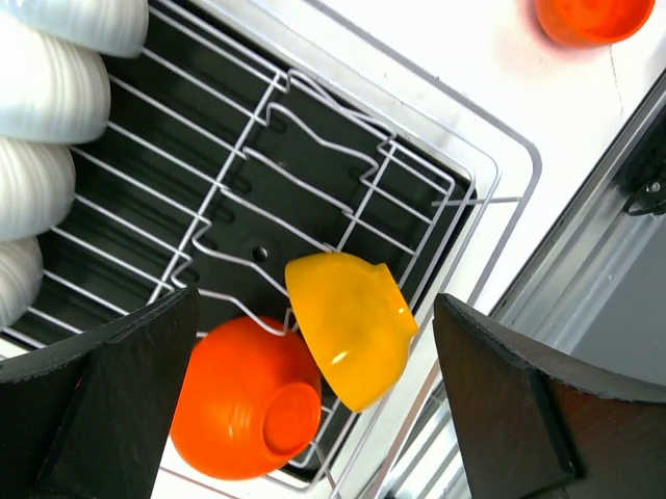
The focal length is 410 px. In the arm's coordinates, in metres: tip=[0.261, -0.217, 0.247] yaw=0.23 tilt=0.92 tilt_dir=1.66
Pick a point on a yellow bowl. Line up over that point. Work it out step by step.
Yellow bowl: pixel (349, 326)
Where the gripper would land: (294, 284)
Gap right in the image: about 0.031 m
Gap up in the image: about -0.024 m
Image right, in the arm's axes = (cos(yaw), sin(yaw)) = (cos(0.23), sin(0.23)) = (0.974, 0.228)
Image up, in the arm's axes = (-sin(yaw), cos(yaw)) = (-0.228, 0.974)
Move = gap right * image right + gap up * image up = 0.031 * (0.974, 0.228) + (-0.024) * (-0.228, 0.974) = (0.036, -0.016) m
Target = tip + move = (0.261, -0.217) + (0.036, -0.016) = (0.297, -0.233) m
Length of the move = sqrt(0.036^2 + (-0.016)^2) = 0.039 m
Lined up to begin with (within 0.02 m)? 0.039 >= 0.02, so no
